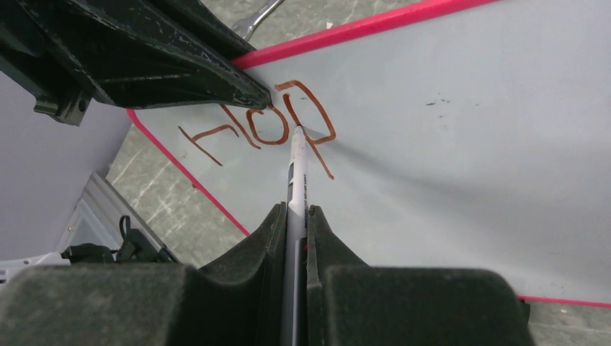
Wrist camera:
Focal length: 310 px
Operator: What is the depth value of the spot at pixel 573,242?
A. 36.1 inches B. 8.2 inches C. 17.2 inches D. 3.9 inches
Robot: B. 8.2 inches
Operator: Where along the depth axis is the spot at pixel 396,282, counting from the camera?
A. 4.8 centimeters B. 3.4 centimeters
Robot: B. 3.4 centimeters
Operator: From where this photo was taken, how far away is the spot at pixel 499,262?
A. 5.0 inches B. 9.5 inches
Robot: B. 9.5 inches
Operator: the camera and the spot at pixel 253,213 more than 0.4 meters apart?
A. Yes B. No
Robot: B. No
